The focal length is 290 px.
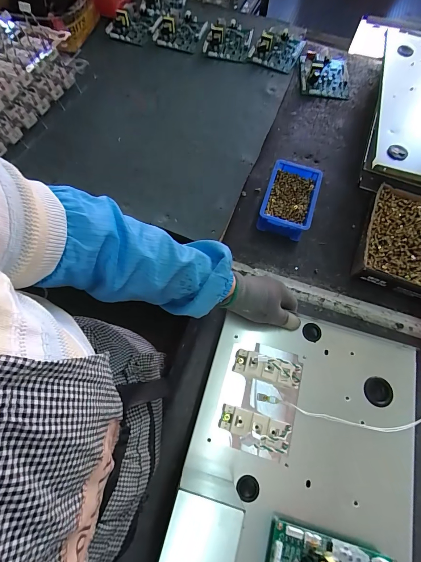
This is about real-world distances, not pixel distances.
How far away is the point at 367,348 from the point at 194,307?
29.2cm

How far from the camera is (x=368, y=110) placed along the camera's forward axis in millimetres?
774

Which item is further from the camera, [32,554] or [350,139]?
[350,139]

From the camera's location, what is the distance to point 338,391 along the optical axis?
1.457 ft

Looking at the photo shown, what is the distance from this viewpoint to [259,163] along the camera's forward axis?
67.7 cm

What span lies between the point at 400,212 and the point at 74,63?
861 mm

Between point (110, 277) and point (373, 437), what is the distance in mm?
425

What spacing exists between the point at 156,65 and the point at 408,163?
0.691 meters

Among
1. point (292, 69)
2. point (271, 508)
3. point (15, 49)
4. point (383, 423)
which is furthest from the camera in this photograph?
point (292, 69)

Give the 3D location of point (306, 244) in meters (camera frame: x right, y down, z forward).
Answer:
(0.198, -0.075, 0.602)

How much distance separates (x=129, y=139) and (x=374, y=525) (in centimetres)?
84.5

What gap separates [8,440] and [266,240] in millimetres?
528

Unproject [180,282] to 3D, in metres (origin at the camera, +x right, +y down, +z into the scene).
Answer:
(-0.039, 0.002, 0.381)

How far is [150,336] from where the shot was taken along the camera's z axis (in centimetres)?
55.7

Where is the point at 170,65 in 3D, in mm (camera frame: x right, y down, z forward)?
(-110, -594, 805)

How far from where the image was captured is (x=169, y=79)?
785 mm

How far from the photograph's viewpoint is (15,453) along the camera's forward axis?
0.525 ft

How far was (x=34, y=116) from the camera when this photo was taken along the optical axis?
70.4cm

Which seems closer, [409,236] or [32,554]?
[32,554]

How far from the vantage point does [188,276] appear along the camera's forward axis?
0.379 m

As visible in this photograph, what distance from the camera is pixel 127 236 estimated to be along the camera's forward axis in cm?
32.7

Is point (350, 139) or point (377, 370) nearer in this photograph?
point (377, 370)

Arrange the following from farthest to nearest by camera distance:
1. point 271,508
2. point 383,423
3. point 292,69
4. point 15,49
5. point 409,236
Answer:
1. point 292,69
2. point 15,49
3. point 409,236
4. point 383,423
5. point 271,508
